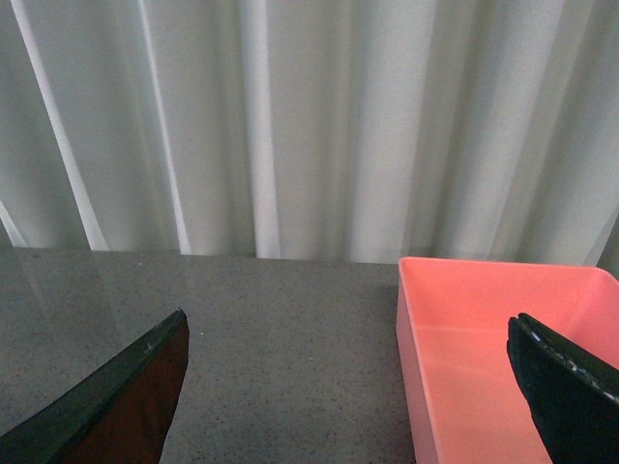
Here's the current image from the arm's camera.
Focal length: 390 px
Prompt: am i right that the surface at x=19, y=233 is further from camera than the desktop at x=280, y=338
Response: yes

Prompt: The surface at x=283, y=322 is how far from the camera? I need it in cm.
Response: 52.8 centimeters

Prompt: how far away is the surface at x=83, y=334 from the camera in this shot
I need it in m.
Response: 0.502 meters

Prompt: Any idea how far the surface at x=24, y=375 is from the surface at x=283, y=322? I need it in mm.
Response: 312 millimeters

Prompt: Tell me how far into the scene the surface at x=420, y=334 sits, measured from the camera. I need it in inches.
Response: 20.0 inches

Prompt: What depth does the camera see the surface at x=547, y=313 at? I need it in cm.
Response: 50.3 centimeters

